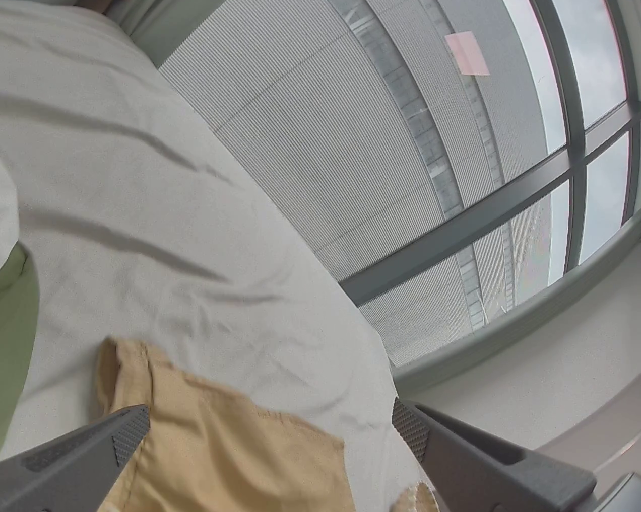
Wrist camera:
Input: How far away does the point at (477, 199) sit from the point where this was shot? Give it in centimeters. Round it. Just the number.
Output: 132
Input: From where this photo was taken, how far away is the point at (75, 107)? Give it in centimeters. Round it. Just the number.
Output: 24
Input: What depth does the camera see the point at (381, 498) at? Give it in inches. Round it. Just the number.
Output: 18
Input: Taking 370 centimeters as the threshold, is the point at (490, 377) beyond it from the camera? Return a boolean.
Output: False
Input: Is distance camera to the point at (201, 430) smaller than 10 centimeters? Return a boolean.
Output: False
